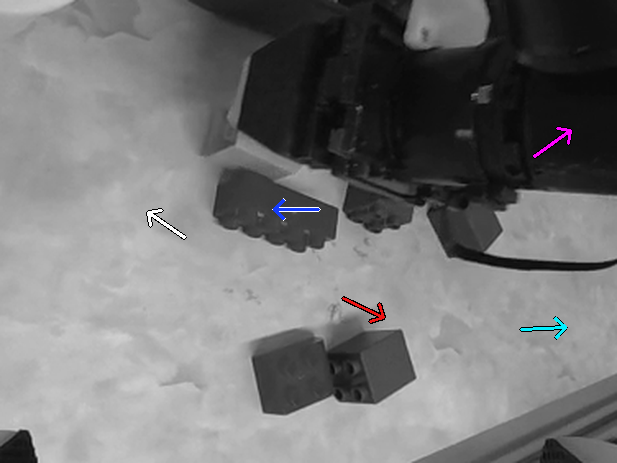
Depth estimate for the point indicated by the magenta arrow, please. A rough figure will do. Approximately 216 mm
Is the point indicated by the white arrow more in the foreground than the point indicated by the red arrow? Yes
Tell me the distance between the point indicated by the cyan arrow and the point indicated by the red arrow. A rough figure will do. Approximately 226 mm
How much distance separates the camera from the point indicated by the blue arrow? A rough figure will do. Approximately 342 mm
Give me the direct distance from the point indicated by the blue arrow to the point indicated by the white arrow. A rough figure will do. Approximately 66 mm
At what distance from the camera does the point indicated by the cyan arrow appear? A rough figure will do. Approximately 567 mm
